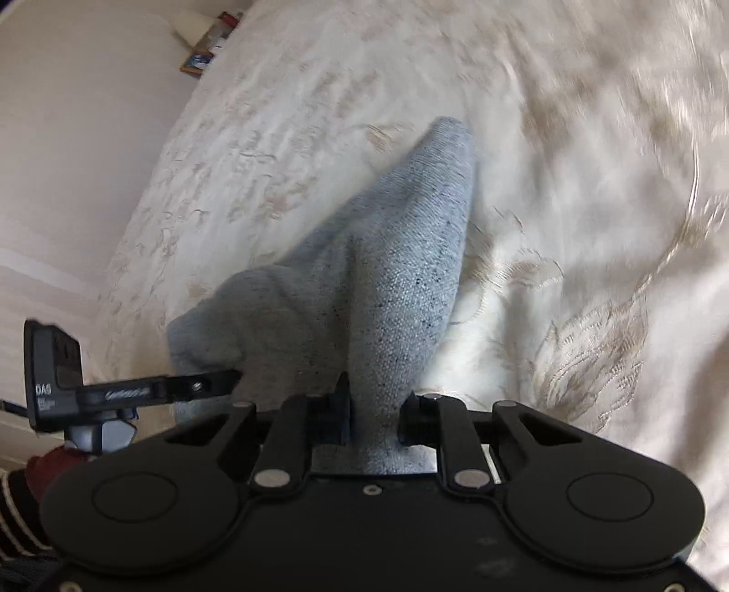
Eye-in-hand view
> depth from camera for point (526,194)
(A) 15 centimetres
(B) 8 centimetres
(A) 15 centimetres
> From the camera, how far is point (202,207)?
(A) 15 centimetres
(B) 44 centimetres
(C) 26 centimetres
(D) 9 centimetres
(B) 44 centimetres
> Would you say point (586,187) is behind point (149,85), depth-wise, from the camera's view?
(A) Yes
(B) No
(B) No
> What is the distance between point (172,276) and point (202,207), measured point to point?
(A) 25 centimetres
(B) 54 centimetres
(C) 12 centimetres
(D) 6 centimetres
(C) 12 centimetres
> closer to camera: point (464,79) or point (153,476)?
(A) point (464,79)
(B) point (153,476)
(B) point (153,476)
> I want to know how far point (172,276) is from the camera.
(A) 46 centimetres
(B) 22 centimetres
(A) 46 centimetres
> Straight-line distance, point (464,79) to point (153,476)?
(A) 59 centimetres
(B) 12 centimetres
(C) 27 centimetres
(C) 27 centimetres
